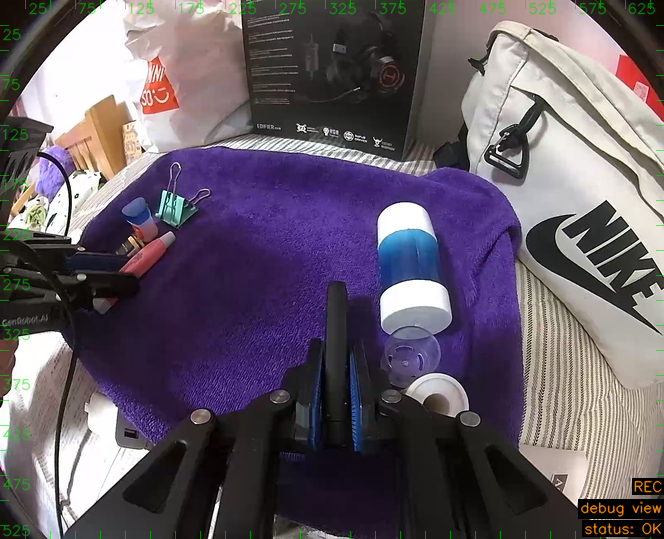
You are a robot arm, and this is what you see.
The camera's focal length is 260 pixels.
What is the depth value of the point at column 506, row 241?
Approximately 5.4 inches.
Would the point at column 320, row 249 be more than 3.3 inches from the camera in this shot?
Yes.
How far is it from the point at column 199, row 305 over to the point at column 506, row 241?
Approximately 7.8 inches.
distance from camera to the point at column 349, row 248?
Approximately 6.7 inches.
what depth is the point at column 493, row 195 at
Approximately 6.0 inches.
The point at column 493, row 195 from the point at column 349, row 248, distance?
Approximately 4.5 inches.
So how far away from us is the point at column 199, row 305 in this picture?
Approximately 5.6 inches.
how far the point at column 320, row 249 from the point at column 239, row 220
Approximately 2.9 inches.
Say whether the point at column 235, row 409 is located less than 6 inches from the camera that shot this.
Yes.
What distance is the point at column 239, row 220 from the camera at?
Approximately 7.4 inches.
